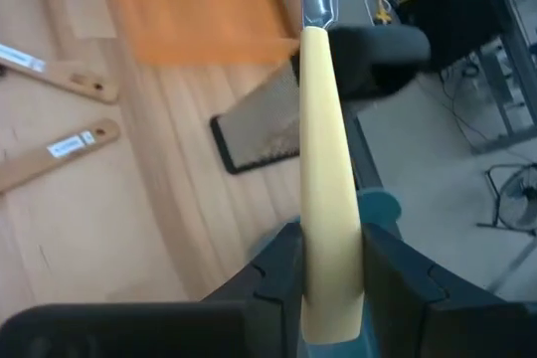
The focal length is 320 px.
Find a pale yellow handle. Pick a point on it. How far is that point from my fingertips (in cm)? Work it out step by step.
Where the fingertips would meet: pixel (336, 235), depth ≈ 10.9 cm
Pale yellow handle: pixel (331, 227), depth ≈ 10.0 cm
Ahead = object depth - fingertip depth = 10.0 - 10.9 = -0.9 cm
Right of the fingertips ≈ -0.2 cm
Down from the fingertips ≈ -0.4 cm
Distance = √(ahead² + right² + down²) = √((-0.9)² + (-0.2)² + (-0.4)²) = 1.0 cm
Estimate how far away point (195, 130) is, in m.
0.397
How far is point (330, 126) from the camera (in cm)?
11.8
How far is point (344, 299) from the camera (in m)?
0.095
